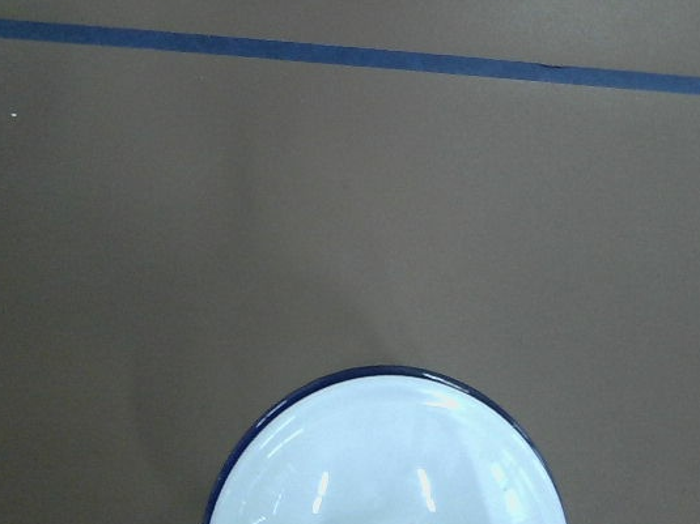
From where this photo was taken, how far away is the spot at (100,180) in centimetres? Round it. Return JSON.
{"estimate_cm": 29}

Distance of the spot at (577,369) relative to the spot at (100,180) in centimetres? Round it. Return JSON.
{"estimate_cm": 24}

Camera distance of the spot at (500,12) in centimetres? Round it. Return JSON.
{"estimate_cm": 31}

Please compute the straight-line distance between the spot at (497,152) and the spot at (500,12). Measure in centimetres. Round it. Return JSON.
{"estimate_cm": 7}

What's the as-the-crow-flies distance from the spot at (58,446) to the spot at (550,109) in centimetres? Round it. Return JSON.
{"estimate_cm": 28}

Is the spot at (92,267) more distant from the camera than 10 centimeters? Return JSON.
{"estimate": true}

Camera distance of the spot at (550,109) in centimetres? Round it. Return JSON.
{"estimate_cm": 30}

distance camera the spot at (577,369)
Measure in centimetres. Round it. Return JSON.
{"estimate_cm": 29}

